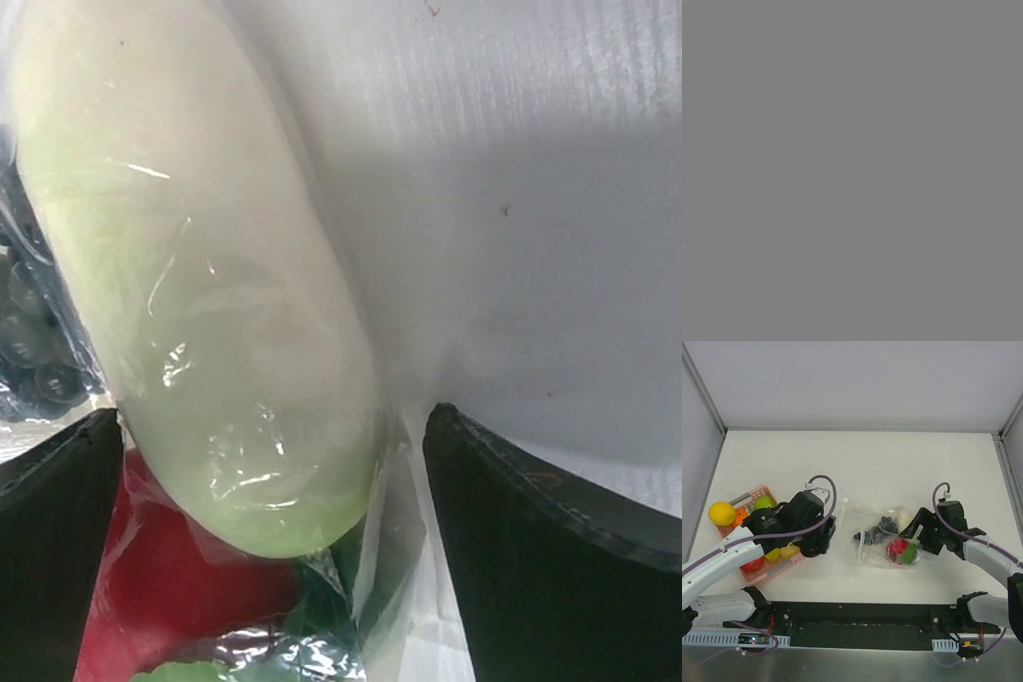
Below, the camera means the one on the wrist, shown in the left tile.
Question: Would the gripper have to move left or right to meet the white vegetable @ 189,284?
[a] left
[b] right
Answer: a

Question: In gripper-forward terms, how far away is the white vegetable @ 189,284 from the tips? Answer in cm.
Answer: 0.7 cm

